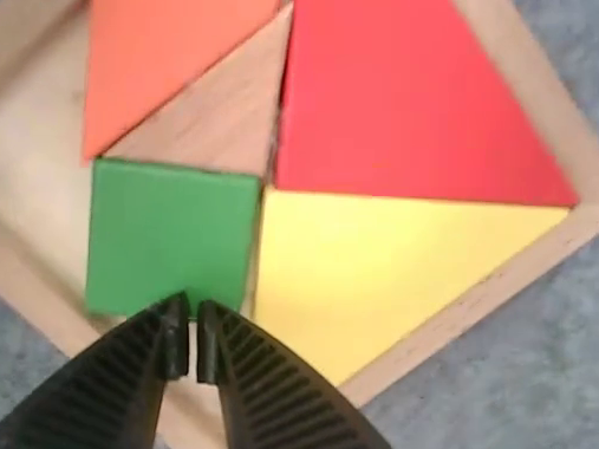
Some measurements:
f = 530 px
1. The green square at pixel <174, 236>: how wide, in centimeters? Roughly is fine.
4
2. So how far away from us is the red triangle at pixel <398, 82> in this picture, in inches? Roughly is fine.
4
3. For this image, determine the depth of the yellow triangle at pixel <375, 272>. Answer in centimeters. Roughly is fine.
12
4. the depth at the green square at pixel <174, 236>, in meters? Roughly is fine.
0.12
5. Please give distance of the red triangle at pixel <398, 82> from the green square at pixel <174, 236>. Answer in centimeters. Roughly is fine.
6
